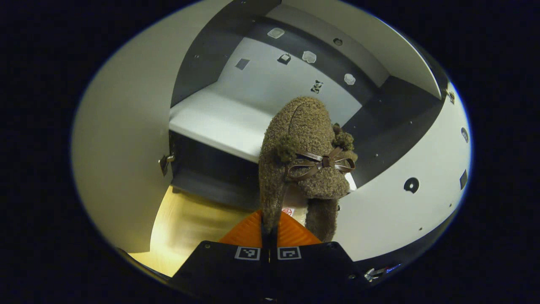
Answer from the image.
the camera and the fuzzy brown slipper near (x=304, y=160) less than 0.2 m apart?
Yep.
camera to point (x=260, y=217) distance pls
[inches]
4.5 in.
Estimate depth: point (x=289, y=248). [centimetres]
6.1 cm.
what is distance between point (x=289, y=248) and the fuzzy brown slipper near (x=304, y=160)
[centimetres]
8.8 cm.
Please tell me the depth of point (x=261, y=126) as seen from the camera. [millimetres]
312 mm.
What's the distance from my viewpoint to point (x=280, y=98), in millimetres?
418 mm.
